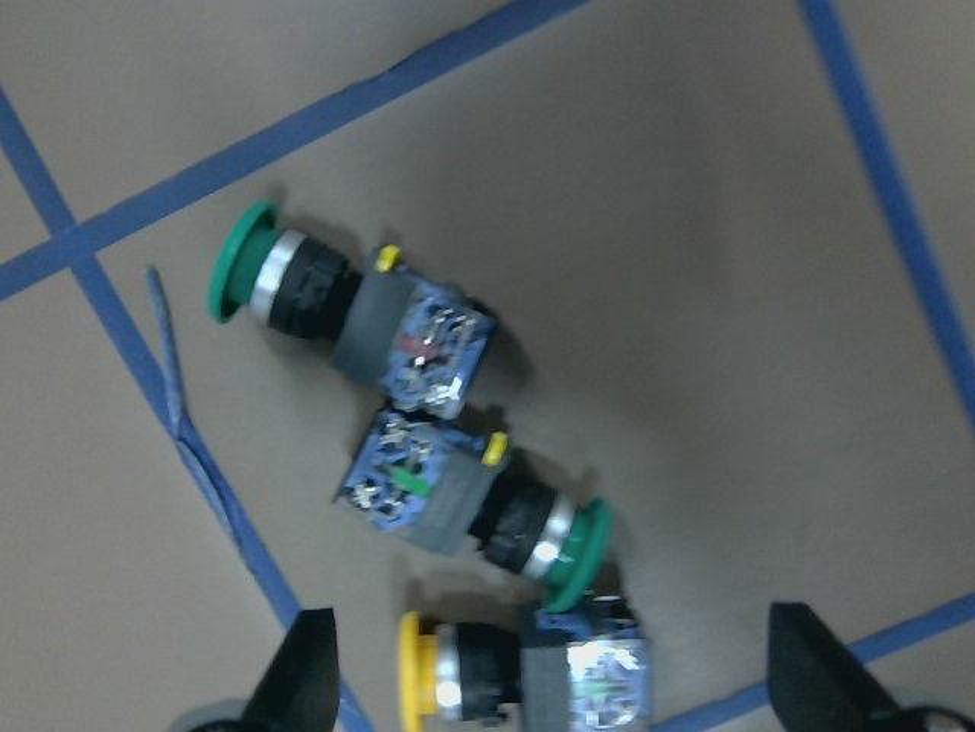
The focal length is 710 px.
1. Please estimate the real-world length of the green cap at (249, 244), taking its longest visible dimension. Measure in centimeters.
Around 3.6 cm.
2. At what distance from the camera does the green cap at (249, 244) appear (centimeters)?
Around 19.5 cm.
